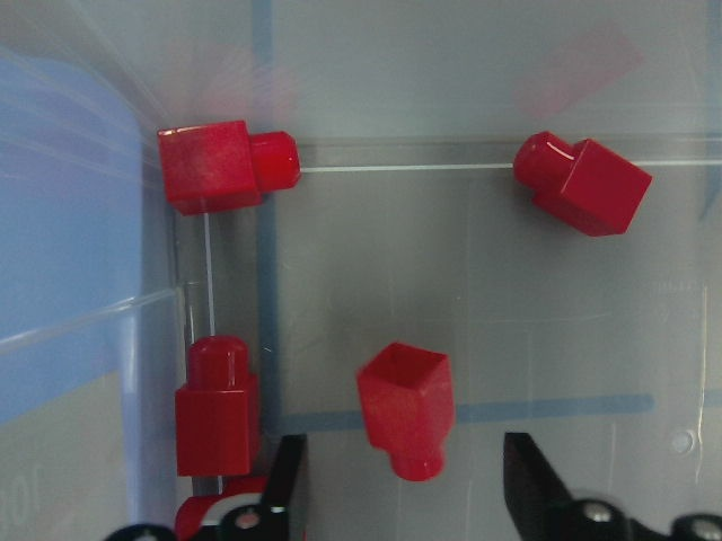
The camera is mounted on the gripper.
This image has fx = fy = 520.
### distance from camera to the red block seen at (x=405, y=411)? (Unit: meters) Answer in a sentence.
Relative to the camera, the red block seen at (x=405, y=411) sits at a depth of 0.218 meters.

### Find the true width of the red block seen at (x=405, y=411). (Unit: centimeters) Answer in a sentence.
From the image, the width of the red block seen at (x=405, y=411) is estimated at 4.4 centimeters.

